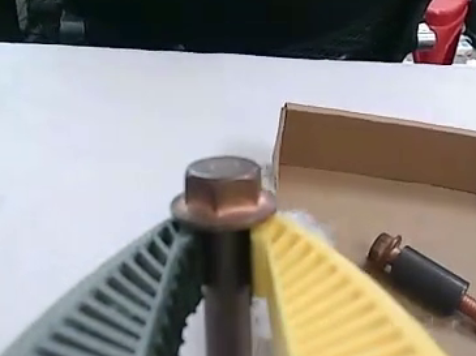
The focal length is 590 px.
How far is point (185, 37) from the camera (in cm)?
66.5
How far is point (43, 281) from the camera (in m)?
0.270
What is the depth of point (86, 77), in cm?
41.5
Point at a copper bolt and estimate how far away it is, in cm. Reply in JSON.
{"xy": [417, 275], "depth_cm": 28.2}
